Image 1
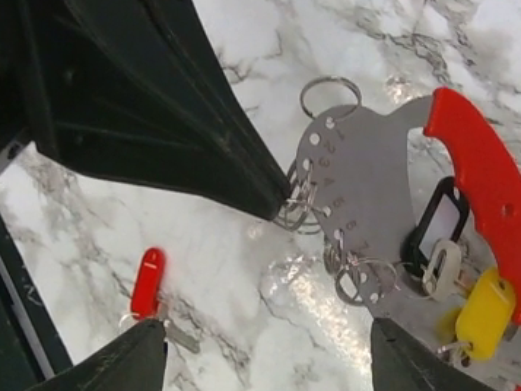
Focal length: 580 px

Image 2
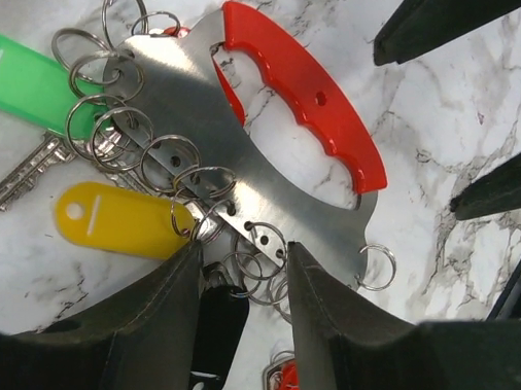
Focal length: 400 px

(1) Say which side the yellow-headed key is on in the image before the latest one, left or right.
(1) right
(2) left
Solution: (1) right
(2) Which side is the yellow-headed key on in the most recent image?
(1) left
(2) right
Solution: (1) left
